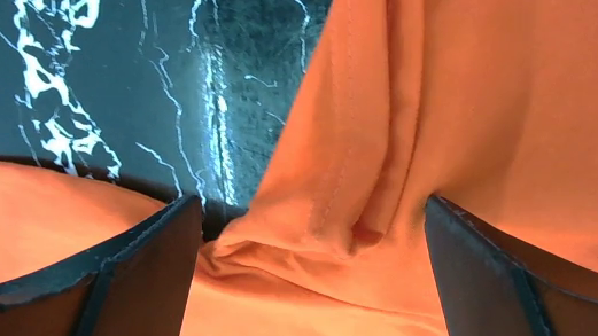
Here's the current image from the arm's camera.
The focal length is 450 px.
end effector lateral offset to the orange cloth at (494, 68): 5.4 centimeters right
